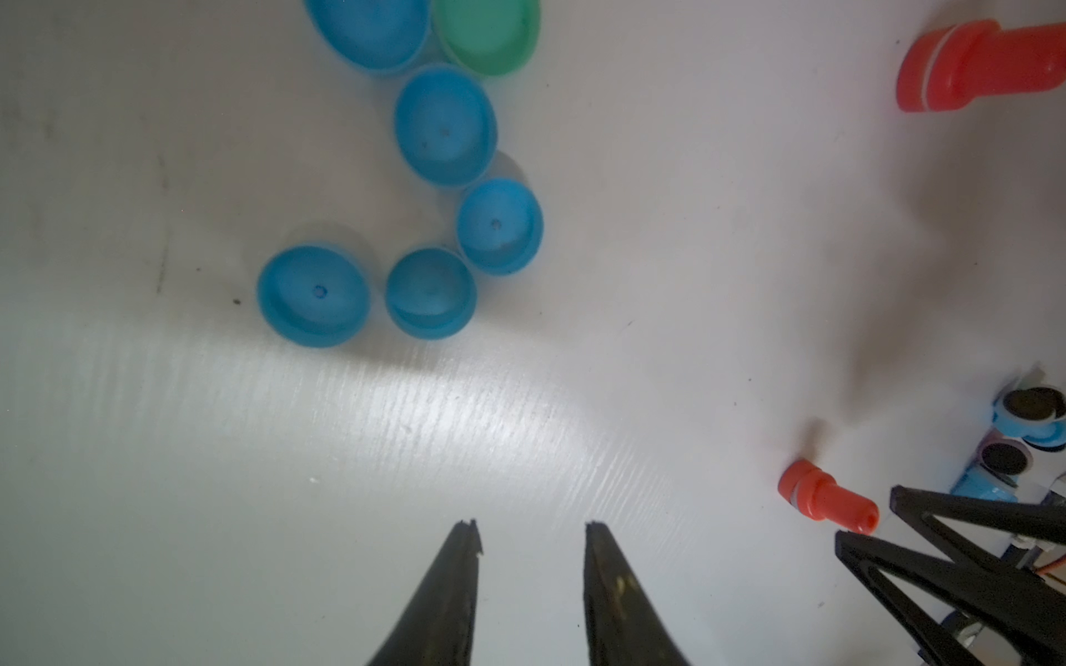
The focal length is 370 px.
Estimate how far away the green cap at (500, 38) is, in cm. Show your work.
Physical span ≈ 2.5 cm
Edge pixels: (439, 38), (538, 38)
Span in the image = 538 − 439 = 99 px
Distance from the camera = focal length × physical span ÷ span in the image = 370 × 2.5 ÷ 99 = 9.3 cm
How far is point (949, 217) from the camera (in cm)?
18.4
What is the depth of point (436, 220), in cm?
10.7
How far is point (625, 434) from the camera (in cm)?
16.3
